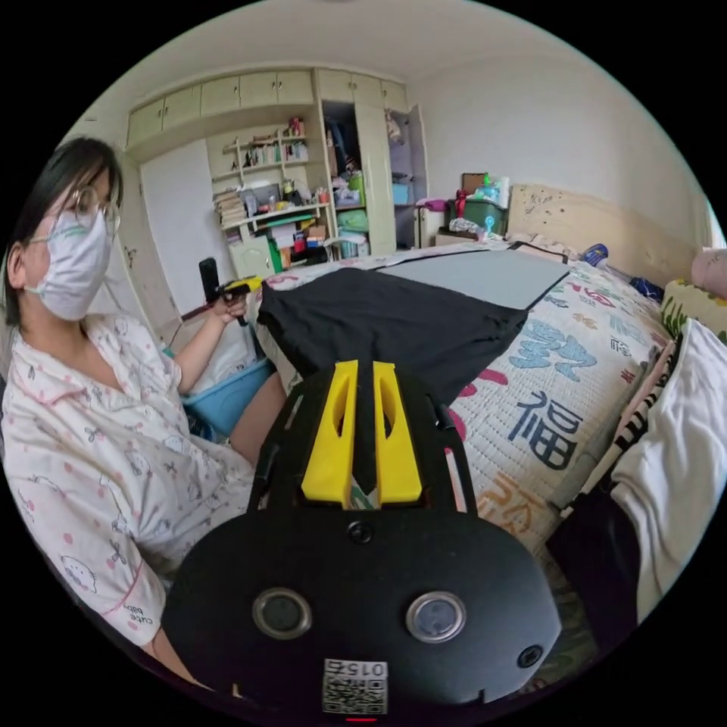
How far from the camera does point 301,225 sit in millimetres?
2622

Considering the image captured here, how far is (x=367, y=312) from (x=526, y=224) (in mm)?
2654

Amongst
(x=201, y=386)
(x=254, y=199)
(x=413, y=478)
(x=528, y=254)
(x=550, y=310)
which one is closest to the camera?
(x=413, y=478)

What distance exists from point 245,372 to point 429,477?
897mm

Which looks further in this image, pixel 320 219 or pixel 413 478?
pixel 320 219

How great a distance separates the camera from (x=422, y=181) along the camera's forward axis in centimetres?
246.9

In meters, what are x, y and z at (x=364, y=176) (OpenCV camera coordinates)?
(0.041, -2.642, 2.279)

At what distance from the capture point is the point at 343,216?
2598 mm

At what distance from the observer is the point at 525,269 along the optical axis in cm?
70.0

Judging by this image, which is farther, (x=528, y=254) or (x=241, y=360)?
(x=528, y=254)

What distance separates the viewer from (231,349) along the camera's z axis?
902mm

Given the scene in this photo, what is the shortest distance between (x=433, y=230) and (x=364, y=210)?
106.0cm

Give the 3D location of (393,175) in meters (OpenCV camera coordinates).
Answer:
(0.511, -3.077, 2.594)

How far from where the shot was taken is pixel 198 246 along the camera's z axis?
219.1 centimetres

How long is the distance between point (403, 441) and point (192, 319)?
361.7cm

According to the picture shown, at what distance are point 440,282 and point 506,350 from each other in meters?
0.311

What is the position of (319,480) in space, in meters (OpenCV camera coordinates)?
(-0.013, 0.036, 0.062)

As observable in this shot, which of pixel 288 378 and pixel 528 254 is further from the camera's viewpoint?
pixel 528 254

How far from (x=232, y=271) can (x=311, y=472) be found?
11.531 feet

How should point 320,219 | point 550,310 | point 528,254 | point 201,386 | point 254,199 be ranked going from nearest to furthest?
point 550,310 → point 201,386 → point 528,254 → point 254,199 → point 320,219

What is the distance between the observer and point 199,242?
7.124 ft

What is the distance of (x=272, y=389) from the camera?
0.675 meters

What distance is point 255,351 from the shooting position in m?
0.896
